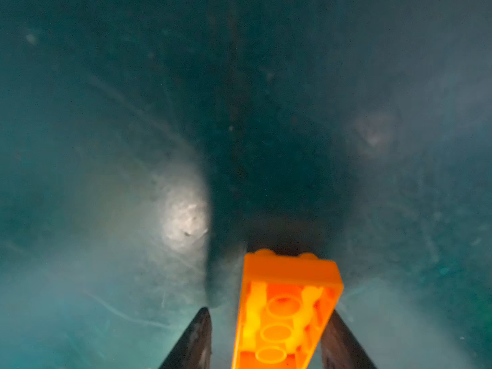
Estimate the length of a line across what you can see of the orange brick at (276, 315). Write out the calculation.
Physical span ≈ 3.0 cm
Edge pixels: (238, 311), (327, 321)
Span in the image = √((327 - 238)² + (321 - 311)²) = 90 px
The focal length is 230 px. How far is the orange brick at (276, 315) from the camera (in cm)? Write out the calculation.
Depth = focal length × physical span / span in the image = 230 × 3.0 / 90 = 7.7 cm
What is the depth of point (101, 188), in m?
0.07
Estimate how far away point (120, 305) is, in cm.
10.0
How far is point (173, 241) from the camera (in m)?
0.08
